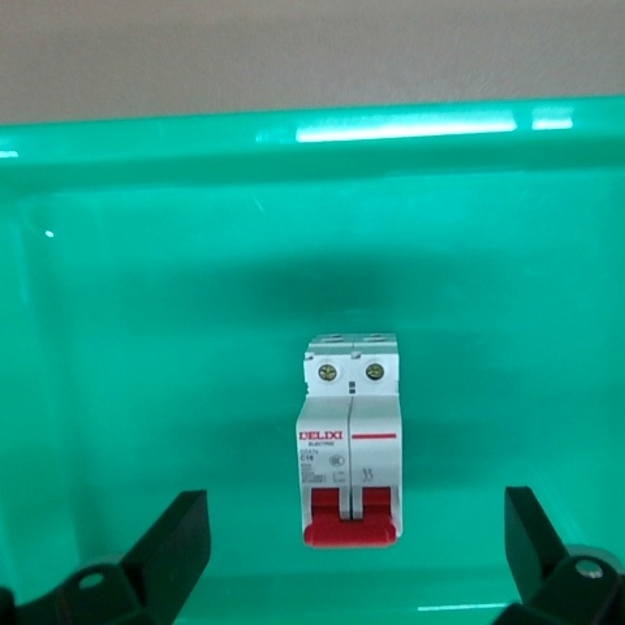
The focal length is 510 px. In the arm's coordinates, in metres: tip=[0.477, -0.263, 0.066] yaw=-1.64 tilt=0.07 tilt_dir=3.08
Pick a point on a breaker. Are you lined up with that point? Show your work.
Breaker: pixel (350, 442)
Going straight down, the gripper lands at: (358, 482)
Error right in the picture ≈ -0.002 m
Error up in the picture ≈ 0.014 m
Picture right, in the arm's axes = (cos(yaw), sin(yaw)) = (cos(-1.64), sin(-1.64)) = (-0.069, -0.998)
Picture up, in the arm's axes = (-sin(yaw), cos(yaw)) = (0.998, -0.069)
Move = error right × picture right + error up × picture up = -0.002 × (-0.069, -0.998) + 0.014 × (0.998, -0.069) = (0.014, 0.001) m
Goal = tip + move = (0.477, -0.263) + (0.014, 0.001) = (0.491, -0.262) m
Length of the move = √(0.014² + 0.001²) = 0.014 m
Lined up (within 0.02 m)? 0.014 < 0.02, so yes
